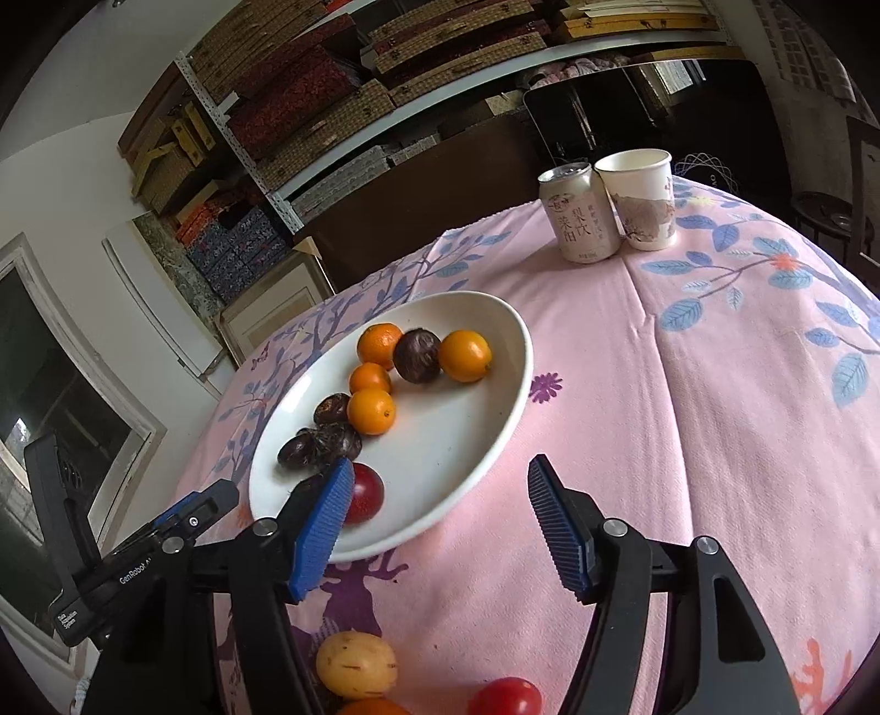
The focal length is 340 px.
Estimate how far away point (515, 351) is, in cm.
21.9
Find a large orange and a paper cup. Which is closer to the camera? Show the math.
Large orange: at (466, 353), depth ≈ 22.9 cm
Paper cup: at (637, 177), depth ≈ 20.5 cm
Depths: 20.5 < 22.9
Answer: paper cup
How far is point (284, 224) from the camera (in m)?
1.152
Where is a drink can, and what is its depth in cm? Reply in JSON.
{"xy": [572, 194], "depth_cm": 24.9}
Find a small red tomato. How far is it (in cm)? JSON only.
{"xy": [368, 498], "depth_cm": 18.2}
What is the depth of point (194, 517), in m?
0.134
